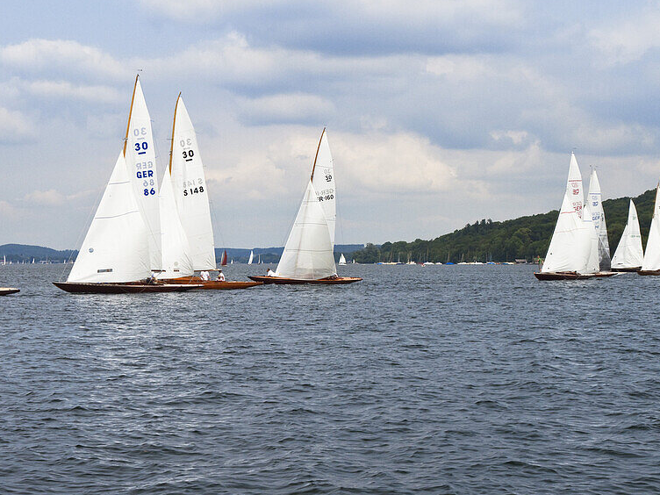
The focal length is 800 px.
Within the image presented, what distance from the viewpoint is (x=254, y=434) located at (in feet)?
59.6

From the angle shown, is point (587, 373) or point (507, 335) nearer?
point (587, 373)

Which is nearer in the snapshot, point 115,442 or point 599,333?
point 115,442

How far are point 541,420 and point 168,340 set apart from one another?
20.9 metres

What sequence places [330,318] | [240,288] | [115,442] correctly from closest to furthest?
[115,442] < [330,318] < [240,288]

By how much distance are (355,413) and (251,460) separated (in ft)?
17.1

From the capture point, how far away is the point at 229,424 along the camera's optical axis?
19.1 m

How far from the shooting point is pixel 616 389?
25.2 metres

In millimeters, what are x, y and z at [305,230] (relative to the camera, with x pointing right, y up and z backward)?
(-2344, 1643, -76685)

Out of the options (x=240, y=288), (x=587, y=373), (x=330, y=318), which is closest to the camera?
(x=587, y=373)

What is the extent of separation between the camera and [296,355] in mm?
32307

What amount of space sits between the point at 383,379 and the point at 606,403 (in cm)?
686

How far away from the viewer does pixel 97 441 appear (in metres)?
17.2

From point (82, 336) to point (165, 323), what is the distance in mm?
7037

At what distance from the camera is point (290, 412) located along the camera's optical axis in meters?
20.5

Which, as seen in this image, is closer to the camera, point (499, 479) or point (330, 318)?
point (499, 479)

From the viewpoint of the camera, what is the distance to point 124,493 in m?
13.6

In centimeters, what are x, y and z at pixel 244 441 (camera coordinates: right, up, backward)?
(-189, -427, -1751)

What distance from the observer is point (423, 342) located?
3744cm

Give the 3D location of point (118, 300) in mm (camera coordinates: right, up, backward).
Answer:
(-15329, -3868, -57040)

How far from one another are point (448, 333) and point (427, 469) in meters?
27.1

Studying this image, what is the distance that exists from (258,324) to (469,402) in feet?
78.1

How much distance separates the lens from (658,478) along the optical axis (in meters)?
15.4
